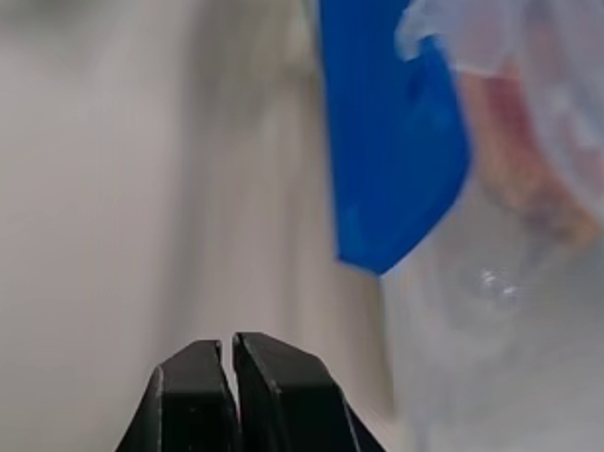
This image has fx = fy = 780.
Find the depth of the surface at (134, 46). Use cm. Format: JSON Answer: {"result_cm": 23.6}
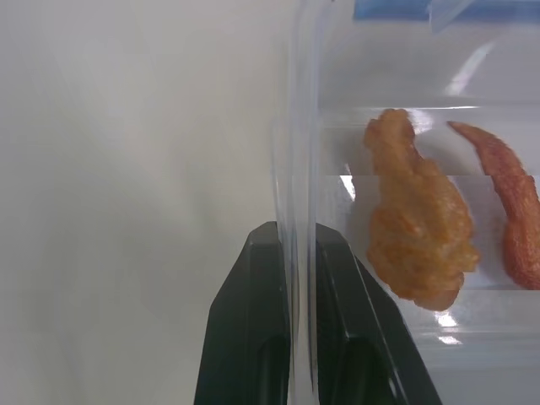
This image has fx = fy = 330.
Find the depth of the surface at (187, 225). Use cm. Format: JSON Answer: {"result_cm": 13.8}
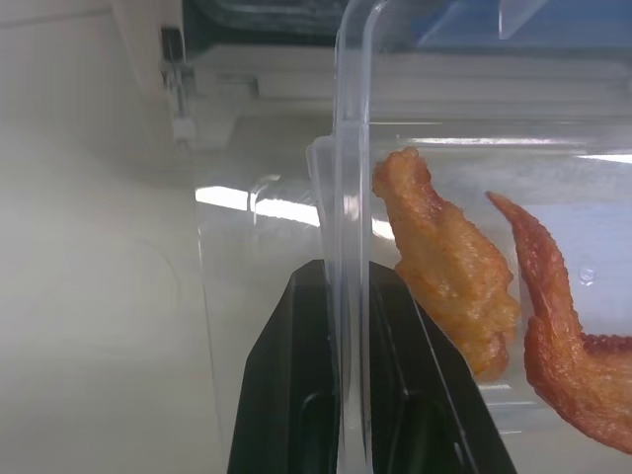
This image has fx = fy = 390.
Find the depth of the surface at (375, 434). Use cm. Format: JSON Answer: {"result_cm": 6.7}
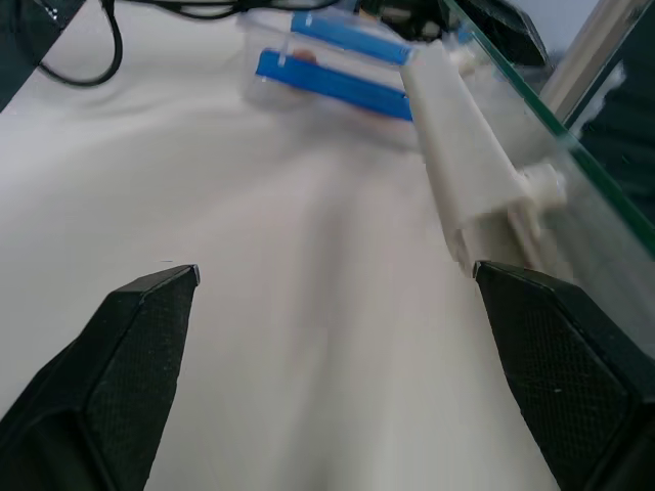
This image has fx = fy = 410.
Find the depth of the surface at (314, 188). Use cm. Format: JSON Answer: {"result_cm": 29.4}
